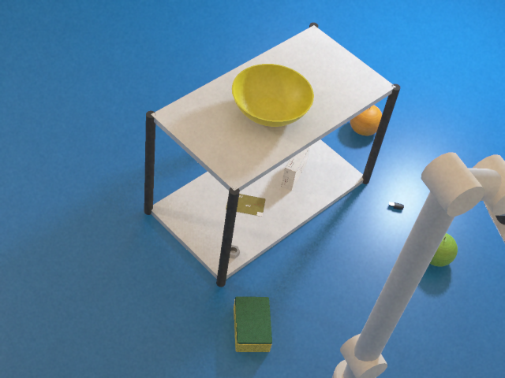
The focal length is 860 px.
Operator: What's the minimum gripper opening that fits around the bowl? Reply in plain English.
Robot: The bowl: about 0.16 m.
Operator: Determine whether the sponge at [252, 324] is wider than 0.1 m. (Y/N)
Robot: N
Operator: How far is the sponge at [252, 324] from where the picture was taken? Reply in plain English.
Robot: Roughly 1.75 m from the viewpoint.
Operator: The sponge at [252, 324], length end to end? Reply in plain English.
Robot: About 0.11 m, I think.
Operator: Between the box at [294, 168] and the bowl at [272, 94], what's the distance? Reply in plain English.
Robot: They're about 0.25 m apart.
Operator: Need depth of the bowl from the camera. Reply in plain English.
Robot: 1.77 m from the camera.
